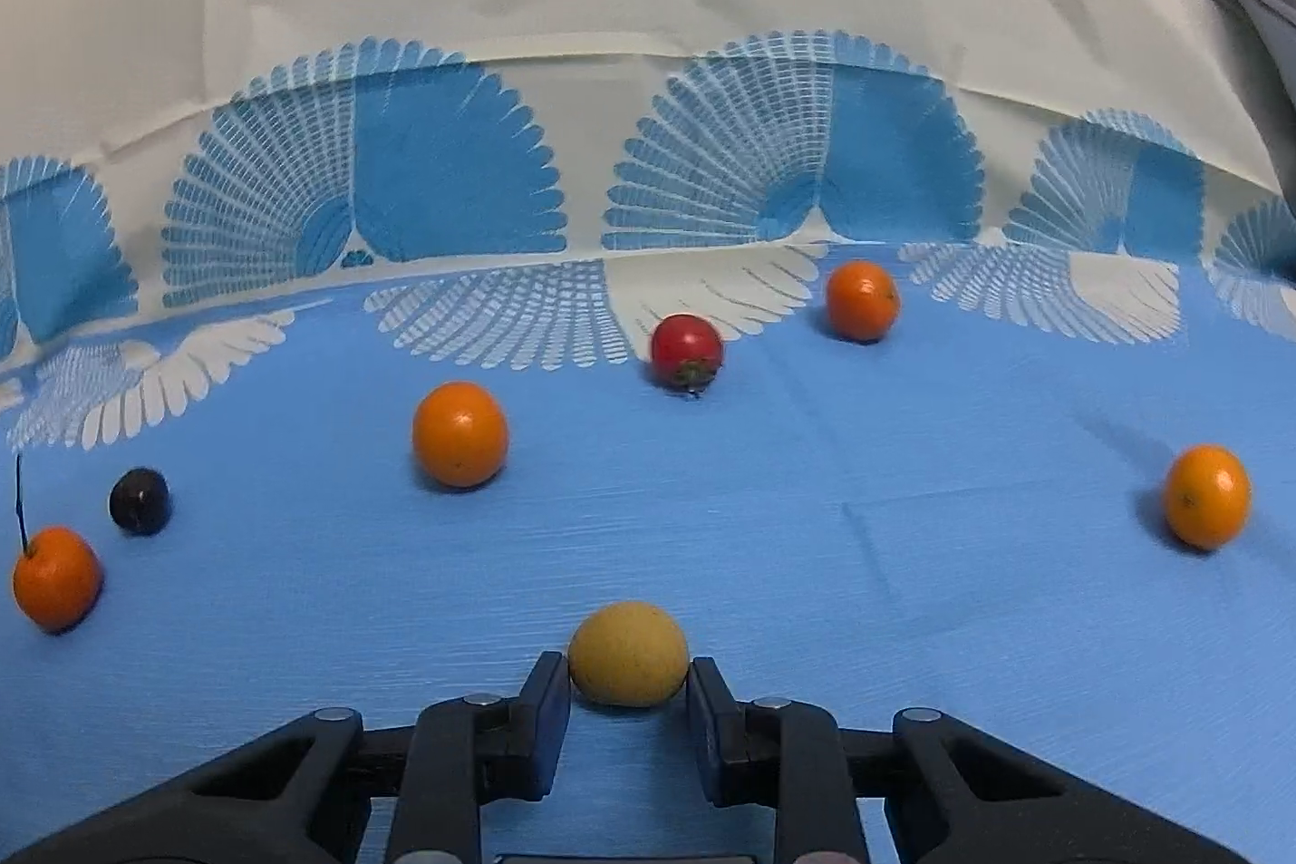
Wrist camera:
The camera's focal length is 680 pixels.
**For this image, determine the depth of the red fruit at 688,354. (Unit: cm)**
Roughly 26.5 cm

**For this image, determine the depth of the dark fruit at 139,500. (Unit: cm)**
Roughly 21.7 cm

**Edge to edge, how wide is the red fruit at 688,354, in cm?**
Roughly 3.0 cm

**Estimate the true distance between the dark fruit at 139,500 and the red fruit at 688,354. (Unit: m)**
Roughly 0.230 m

